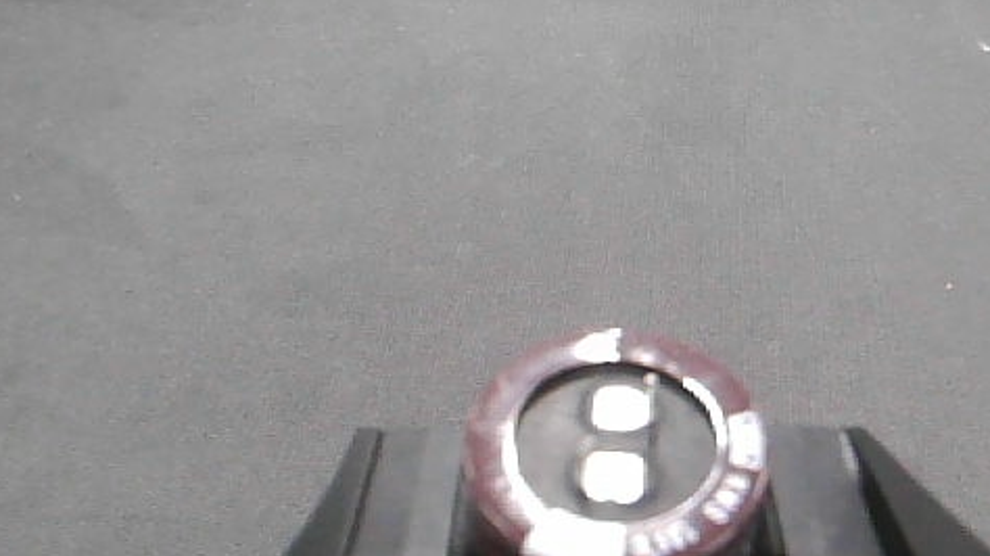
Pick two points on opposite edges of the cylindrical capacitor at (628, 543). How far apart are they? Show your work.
Real size ≈ 2.6 cm
Edges: (473, 543), (752, 543)
Apparent size = 752 − 473 = 279 px
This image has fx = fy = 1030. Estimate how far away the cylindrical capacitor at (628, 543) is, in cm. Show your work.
Depth = focal length × real size ÷ apparent size = 1030 × 2.6 ÷ 279 = 9.6 cm
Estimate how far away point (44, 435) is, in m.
0.437
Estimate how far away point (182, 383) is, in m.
0.458
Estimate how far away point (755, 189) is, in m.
0.565
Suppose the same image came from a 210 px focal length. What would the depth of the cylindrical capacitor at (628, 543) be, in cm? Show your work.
Depth = focal length × real size ÷ apparent size = 210 × 2.6 ÷ 279 = 2.0 cm
